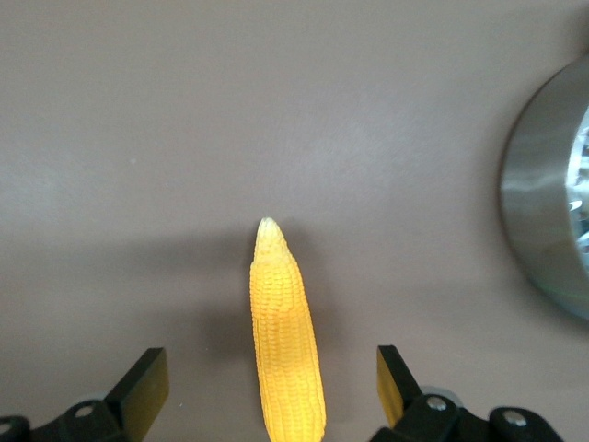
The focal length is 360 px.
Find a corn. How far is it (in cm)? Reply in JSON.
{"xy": [287, 350], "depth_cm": 25.7}
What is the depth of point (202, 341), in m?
0.305
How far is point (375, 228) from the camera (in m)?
0.297
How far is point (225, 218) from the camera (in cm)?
29.8
